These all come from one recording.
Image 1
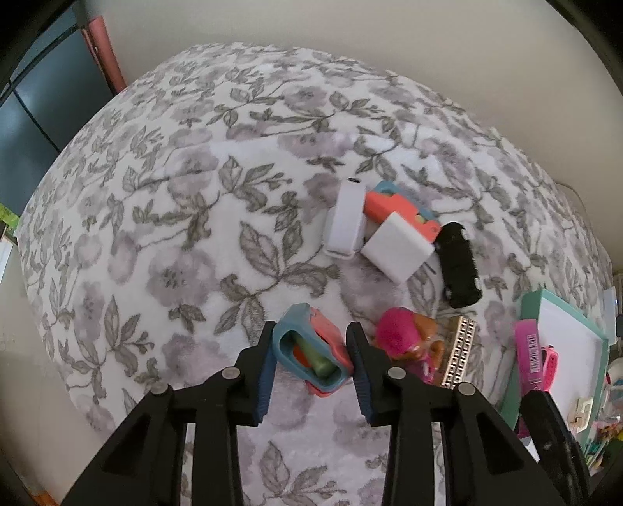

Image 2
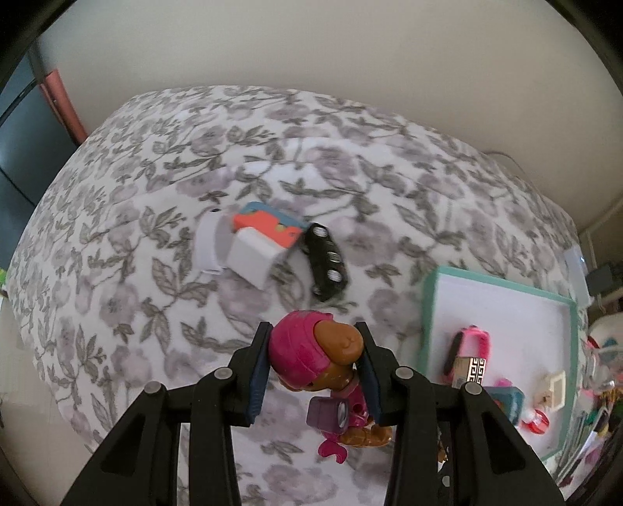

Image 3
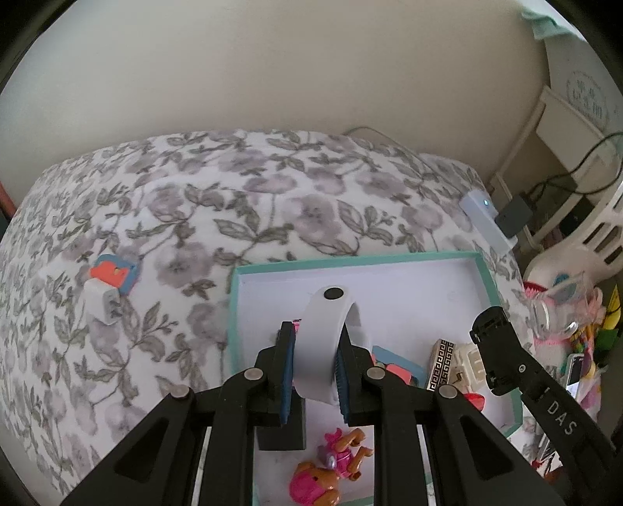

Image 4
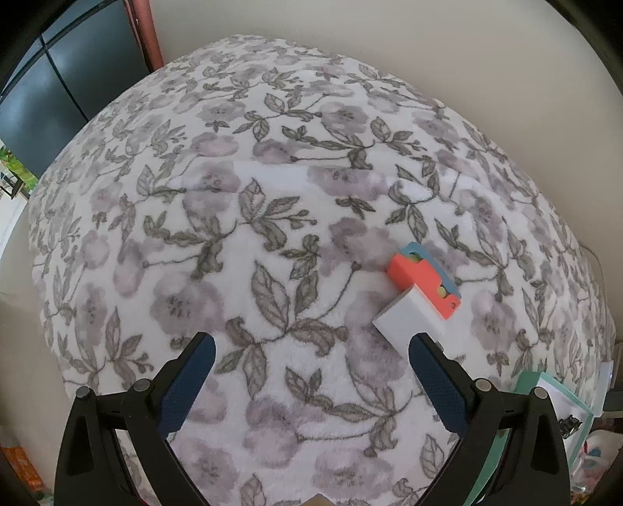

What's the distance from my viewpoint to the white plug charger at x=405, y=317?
Maybe 6.2 inches.

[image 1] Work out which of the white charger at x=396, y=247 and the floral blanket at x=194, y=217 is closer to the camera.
The white charger is nearer the lens.

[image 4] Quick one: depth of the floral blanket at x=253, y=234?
Estimated at 8.1 inches.

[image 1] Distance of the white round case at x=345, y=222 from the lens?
6.4 inches or so.

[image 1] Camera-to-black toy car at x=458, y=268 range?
6.8 inches.

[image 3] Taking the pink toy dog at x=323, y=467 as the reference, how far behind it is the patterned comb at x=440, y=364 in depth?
Roughly 1.4 inches.

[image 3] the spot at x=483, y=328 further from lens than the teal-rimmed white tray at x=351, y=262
no

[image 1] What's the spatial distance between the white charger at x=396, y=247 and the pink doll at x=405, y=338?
Straight line: 2.6 inches.

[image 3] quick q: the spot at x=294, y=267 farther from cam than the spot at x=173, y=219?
no

